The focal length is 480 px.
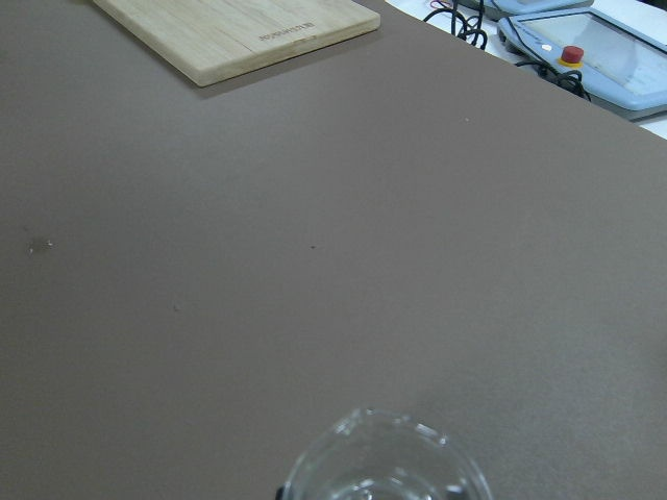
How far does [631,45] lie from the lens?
76.8 centimetres

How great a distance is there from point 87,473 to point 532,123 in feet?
1.422

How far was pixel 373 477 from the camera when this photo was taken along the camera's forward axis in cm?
16.5

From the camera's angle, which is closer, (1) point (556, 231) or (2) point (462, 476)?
(2) point (462, 476)

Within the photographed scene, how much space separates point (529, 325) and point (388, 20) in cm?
43.9

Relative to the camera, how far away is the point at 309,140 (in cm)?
40.7

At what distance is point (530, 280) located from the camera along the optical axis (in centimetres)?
31.5

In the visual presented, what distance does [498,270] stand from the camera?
1.048 ft

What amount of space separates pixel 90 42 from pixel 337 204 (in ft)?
1.150

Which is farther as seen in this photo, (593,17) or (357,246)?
(593,17)

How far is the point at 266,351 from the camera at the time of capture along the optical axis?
26.7cm

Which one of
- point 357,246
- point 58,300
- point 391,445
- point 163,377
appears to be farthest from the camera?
point 357,246

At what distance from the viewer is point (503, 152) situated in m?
0.413

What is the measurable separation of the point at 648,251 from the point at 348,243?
8.40 inches

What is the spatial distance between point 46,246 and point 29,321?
59 millimetres

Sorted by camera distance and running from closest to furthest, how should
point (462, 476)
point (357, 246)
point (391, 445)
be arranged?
1. point (391, 445)
2. point (462, 476)
3. point (357, 246)

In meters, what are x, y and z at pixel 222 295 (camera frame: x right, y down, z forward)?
(-0.068, 0.028, 0.292)

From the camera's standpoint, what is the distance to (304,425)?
24.0cm

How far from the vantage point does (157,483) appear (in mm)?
218

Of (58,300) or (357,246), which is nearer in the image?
(58,300)

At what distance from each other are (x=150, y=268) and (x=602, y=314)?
0.284 m

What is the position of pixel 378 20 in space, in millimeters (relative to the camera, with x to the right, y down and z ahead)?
(51, -263, 554)

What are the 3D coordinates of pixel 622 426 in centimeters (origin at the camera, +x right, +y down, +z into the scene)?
(15.0, 9.3, 25.0)
